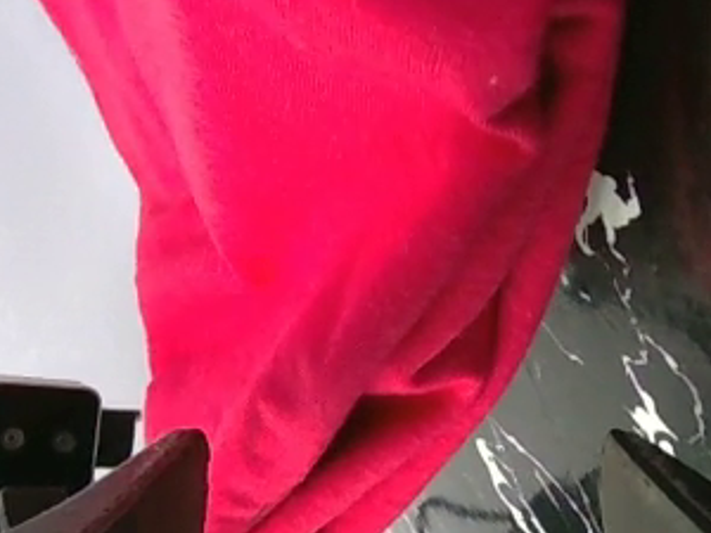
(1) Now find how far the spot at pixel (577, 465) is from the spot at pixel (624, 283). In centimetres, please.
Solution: about 7.3cm
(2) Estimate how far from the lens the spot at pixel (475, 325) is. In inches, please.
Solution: about 5.3in
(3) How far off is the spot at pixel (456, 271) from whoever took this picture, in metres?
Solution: about 0.121m
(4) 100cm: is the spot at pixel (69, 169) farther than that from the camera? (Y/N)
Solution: N
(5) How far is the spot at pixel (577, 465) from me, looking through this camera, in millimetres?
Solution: about 199mm
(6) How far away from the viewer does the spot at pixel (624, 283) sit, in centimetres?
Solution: about 13.9cm
